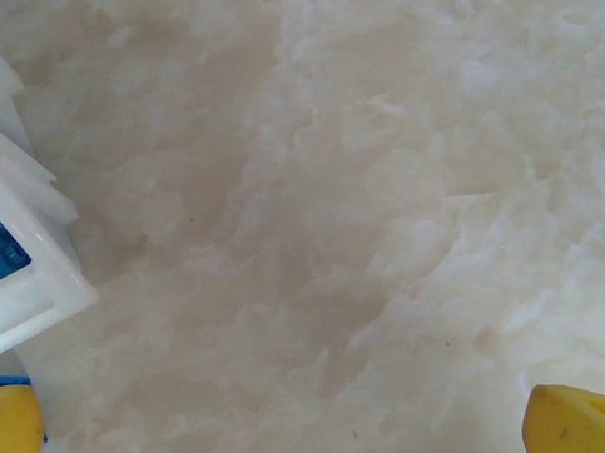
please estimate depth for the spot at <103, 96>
The depth is 271mm.
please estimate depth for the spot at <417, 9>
The depth is 277mm.
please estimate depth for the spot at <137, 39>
The depth is 282mm.
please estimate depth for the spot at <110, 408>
The depth is 218mm.
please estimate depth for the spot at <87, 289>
The depth is 202mm.
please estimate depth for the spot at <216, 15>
The depth is 284mm.
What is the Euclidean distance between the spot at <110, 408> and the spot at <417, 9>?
Looks like 260mm.
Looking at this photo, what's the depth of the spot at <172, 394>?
It's roughly 218mm from the lens.
